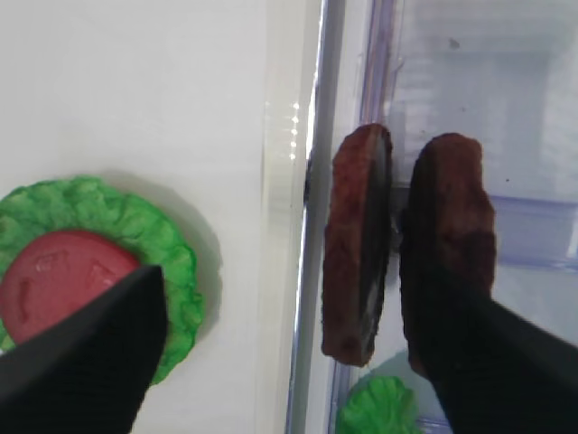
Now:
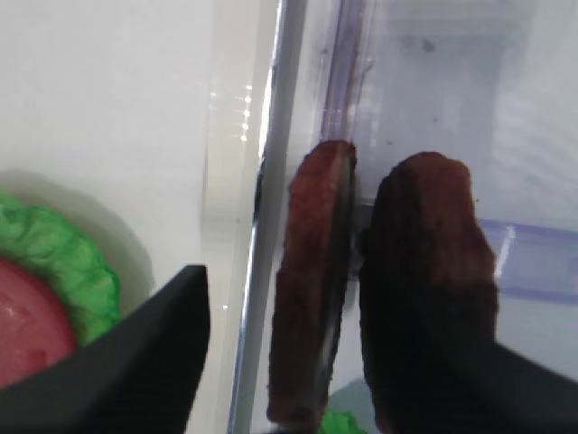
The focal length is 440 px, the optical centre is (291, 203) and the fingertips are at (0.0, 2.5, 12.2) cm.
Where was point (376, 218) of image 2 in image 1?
[411, 197]
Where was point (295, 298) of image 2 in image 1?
[340, 244]
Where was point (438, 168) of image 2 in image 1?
[454, 144]
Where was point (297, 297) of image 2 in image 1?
[341, 243]
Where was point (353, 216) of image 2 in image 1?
[391, 197]
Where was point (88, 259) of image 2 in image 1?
[171, 237]
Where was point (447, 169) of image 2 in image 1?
[462, 145]
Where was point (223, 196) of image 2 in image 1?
[278, 185]
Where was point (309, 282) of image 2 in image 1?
[350, 231]
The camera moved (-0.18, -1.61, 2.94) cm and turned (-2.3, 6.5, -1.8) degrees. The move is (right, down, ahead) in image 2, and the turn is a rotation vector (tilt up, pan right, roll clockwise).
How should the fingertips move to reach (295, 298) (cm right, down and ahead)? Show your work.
Match in image 1: (340, 244)
Lens distortion: small
Corrected for the turn = (340, 244) rotated by (2.3, -6.5, 1.8) degrees = (289, 227)
Disparity in y = 227 - 298 = -71 px
Pixels from centre = 227 - 203 = 24 px
Depth = (focal length × move down - pixels from centre × move ahead) / disparity = (440 × (-1.61) - 24 × 2.94) / (-71) = (-708.4 - 70.56) / (-71) = -778.96 / (-71) = 11.0 cm
Right of the camera = (x - centre x) × depth / focal length = (295 - 291) × 11.0 / 440 = 0.1 cm
Down from the camera = (y - centre y) × depth / focal length = (298 - 203) × 11.0 / 440 = 2.4 cm
Offset = (right, down, depth) - fingertips = (0.1, 2.4, 11.0) - (0.0, 2.5, 12.2) = (0.1, -0.1, -1.2) cm
Between the fingers? yes
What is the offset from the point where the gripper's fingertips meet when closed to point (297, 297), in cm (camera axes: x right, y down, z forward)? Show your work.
Match in image 1: (341, 243)
Lens distortion: small
Corrected for the turn = (341, 243) rotated by (2.3, -6.5, 1.8) degrees = (290, 226)
Disparity in y = 226 - 297 = -71 px
Pixels from centre = 226 - 203 = 23 px
Depth = (focal length × move down - pixels from centre × move ahead) / disparity = (440 × (-1.61) - 23 × 2.94) / (-71) = (-708.4 - 67.62) / (-71) = -776.02 / (-71) = 10.9 cm
Right of the camera = (x - centre x) × depth / focal length = (297 - 291) × 10.9 / 440 = 0.1 cm
Down from the camera = (y - centre y) × depth / focal length = (297 - 203) × 10.9 / 440 = 2.3 cm
Offset = (right, down, depth) - fingertips = (0.1, 2.3, 10.9) - (0.0, 2.5, 12.2) = (0.1, -0.2, -1.3) cm
Between the fingers? yes
